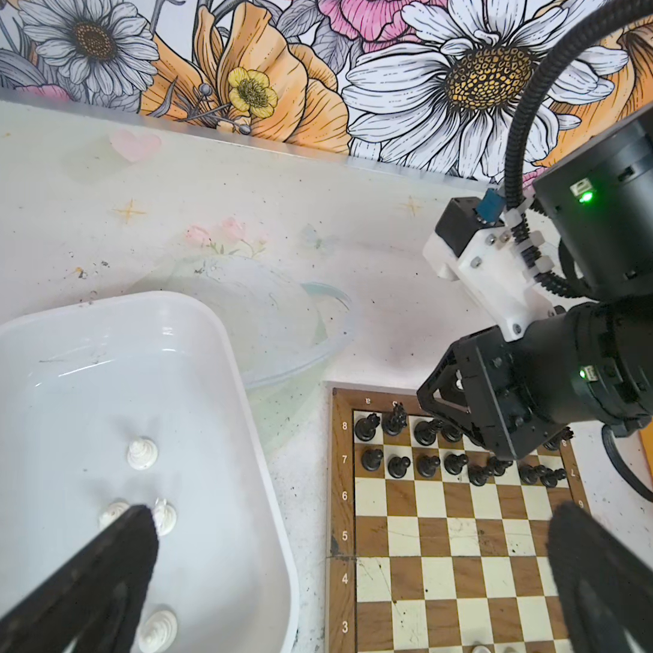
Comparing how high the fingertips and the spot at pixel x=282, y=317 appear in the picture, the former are lower.
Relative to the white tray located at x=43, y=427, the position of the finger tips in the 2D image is lower.
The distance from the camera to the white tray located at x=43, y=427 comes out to 29.1 centimeters.
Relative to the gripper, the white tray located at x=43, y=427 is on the left.
